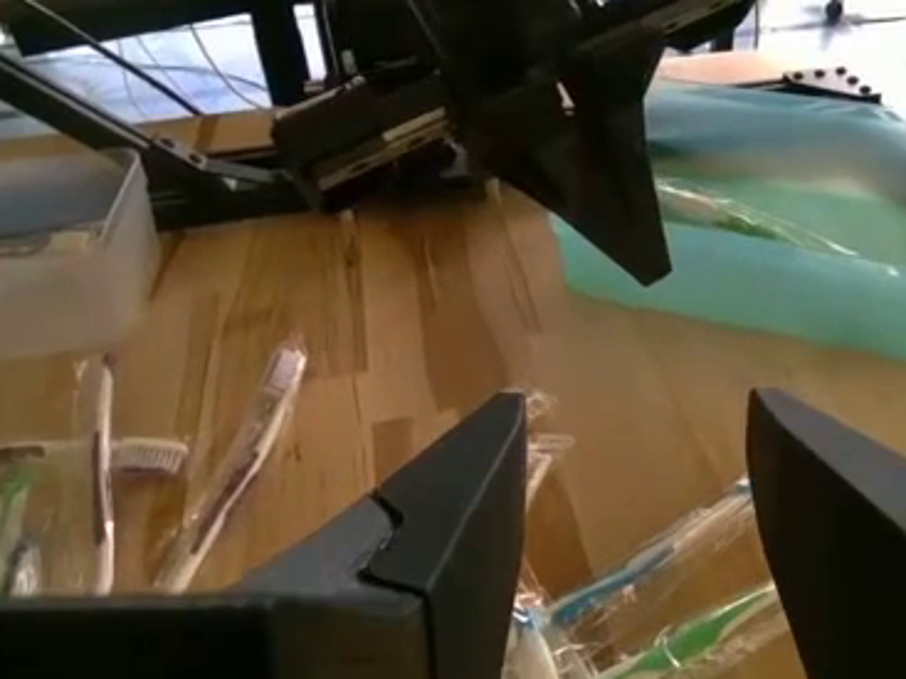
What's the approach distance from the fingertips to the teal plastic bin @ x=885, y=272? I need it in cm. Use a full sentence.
Along where the gripper points, the separation between its tips and the teal plastic bin @ x=885, y=272 is 28.2 cm.
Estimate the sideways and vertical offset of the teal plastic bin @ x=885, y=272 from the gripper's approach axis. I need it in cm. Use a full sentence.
To line the gripper up with the teal plastic bin @ x=885, y=272 in its own frame, it should move 14.4 cm right and 8.3 cm down.
